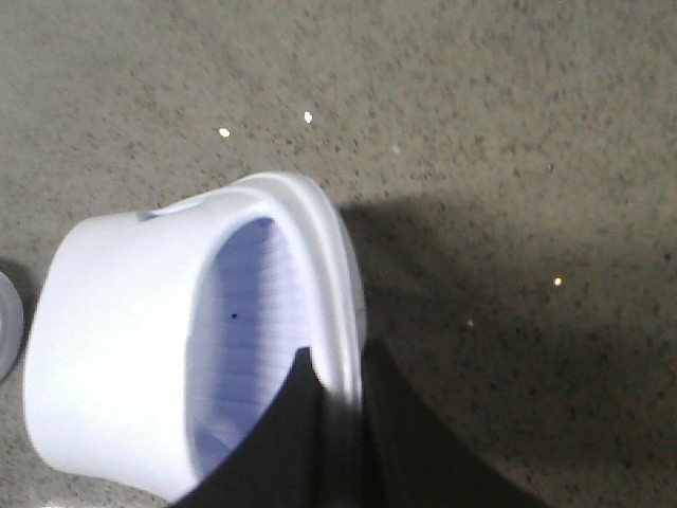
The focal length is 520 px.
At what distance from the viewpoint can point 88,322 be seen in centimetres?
13.6

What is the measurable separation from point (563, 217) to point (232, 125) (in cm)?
19.5

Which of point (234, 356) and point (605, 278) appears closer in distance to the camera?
point (234, 356)

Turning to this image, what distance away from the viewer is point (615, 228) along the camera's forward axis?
7.74 inches

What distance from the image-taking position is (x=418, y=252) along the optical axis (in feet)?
0.75

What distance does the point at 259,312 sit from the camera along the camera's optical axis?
0.491 feet

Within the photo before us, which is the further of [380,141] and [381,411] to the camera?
[380,141]

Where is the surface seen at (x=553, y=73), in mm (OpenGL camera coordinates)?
(93, 74, -229)

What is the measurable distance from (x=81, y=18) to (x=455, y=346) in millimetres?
408

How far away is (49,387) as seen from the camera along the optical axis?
0.450 feet

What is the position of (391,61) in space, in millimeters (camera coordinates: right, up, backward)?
(26, 95, -272)

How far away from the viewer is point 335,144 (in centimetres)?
27.1

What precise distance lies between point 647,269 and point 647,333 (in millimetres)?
23

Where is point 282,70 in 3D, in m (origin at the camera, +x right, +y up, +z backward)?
(-0.035, 0.102, -0.307)

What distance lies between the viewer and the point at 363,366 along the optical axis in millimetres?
101

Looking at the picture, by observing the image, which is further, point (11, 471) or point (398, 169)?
point (11, 471)

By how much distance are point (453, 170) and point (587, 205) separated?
0.191ft

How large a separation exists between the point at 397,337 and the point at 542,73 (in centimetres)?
13.3

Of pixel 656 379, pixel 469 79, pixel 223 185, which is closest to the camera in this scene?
pixel 656 379

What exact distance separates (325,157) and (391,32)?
0.252 feet

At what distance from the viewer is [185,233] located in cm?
13.6

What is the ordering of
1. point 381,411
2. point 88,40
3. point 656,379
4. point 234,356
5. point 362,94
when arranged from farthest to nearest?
point 88,40 > point 362,94 > point 656,379 > point 234,356 > point 381,411

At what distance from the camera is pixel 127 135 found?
0.35 m
